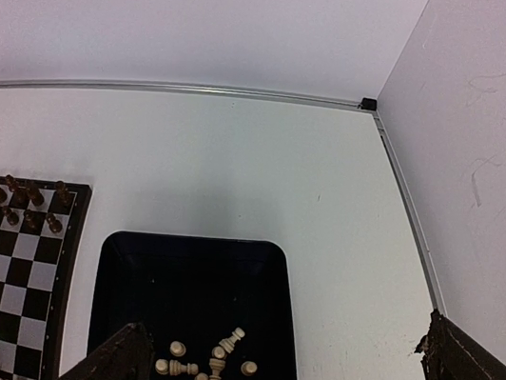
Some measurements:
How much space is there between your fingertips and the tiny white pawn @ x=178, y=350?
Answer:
about 0.233 m
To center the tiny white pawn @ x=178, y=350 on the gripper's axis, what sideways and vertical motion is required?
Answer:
left 0.102 m and down 0.178 m
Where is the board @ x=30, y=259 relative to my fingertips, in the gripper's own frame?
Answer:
left 0.283 m, down 0.117 m and forward 0.153 m
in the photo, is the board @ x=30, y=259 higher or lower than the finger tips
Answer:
higher
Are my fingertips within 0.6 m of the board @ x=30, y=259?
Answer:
yes
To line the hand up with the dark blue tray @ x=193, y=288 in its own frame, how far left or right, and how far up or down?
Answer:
left 0.098 m and down 0.163 m
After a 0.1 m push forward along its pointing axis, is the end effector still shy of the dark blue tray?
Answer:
yes
